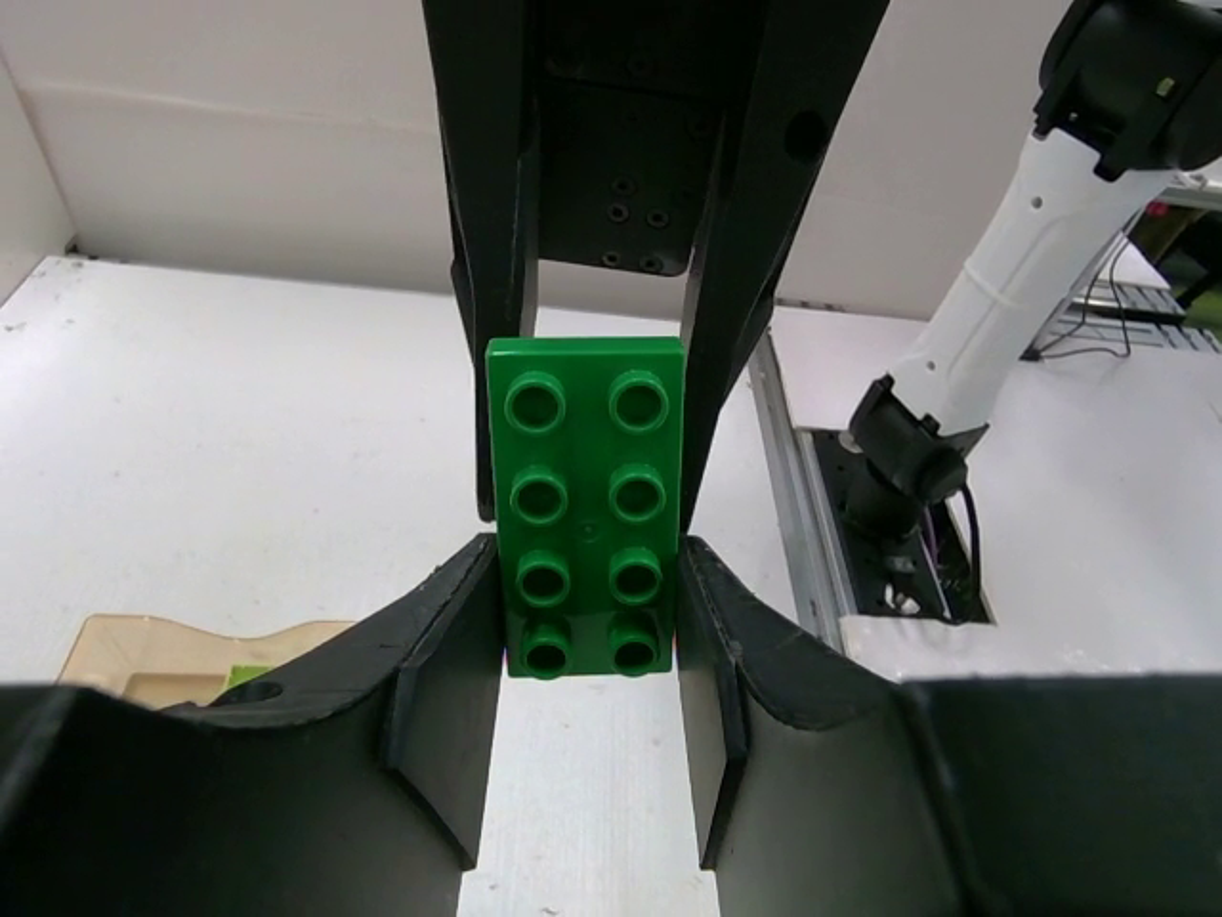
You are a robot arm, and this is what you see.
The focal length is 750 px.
[request] Determine the physical width of the dark green brick. Measure in millimeters. Reply in plain English.
[reply] 31 millimetres wide.
[request] Which of the orange container or the dark green brick is the shorter distance from the camera? Reply in plain English.
[reply] The dark green brick is the nearer one.
[request] How far is it from the dark green brick at (587, 478) over to the orange container at (134, 650)? Measure in millimeters. Reply in plain English.
[reply] Roughly 449 millimetres in a straight line.
